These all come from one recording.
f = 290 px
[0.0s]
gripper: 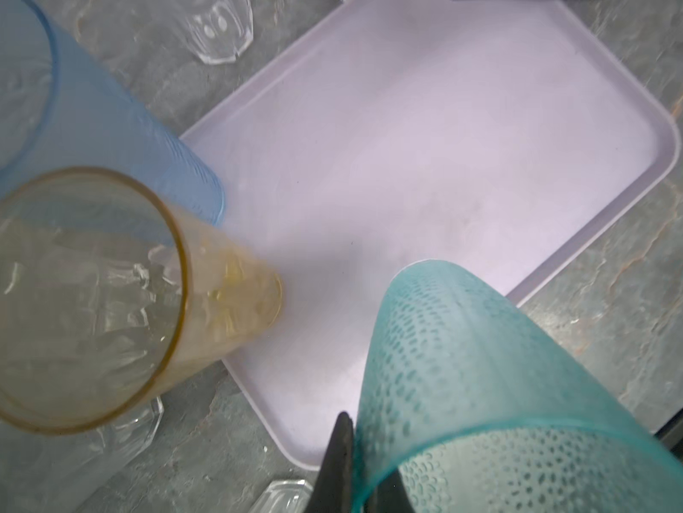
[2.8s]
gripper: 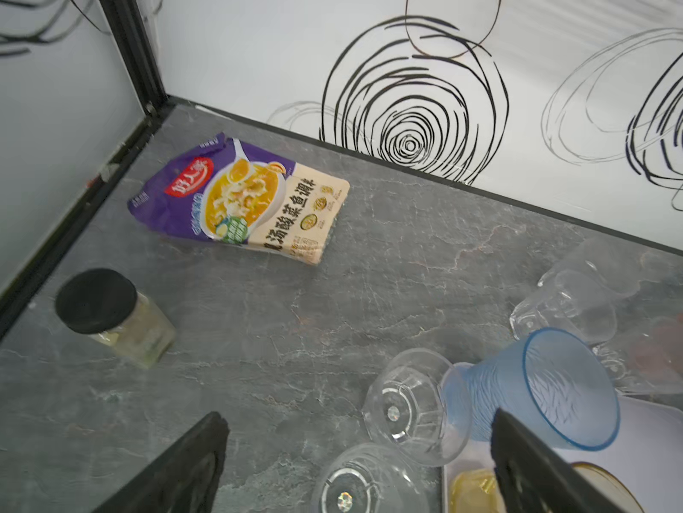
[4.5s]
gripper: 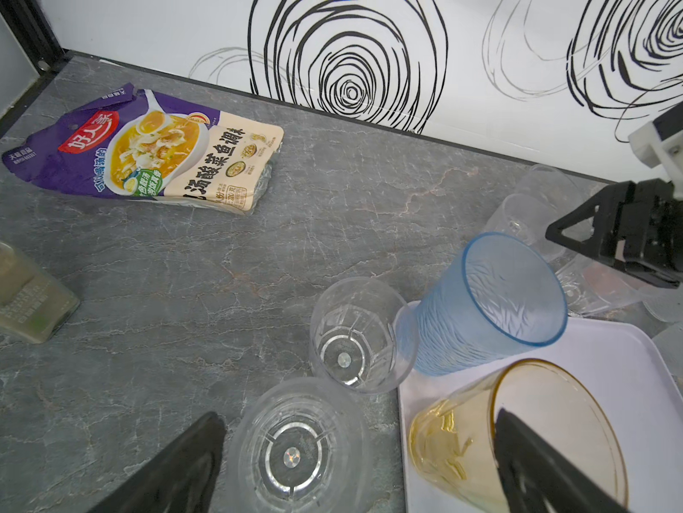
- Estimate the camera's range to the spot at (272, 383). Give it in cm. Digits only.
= 26.6
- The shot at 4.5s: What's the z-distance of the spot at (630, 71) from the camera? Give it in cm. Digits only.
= 44.1
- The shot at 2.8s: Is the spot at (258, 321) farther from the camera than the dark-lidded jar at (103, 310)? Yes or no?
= Yes
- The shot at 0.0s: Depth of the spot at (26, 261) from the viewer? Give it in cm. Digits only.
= 11.9
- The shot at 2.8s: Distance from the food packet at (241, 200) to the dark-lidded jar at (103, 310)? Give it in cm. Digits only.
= 20.1
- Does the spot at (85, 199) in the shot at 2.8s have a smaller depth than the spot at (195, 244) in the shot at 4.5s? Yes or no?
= No
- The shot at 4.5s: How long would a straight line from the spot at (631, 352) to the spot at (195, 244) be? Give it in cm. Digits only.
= 56.7
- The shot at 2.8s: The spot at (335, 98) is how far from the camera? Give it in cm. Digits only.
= 47.8
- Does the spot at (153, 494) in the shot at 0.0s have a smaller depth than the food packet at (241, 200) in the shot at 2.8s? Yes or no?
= Yes
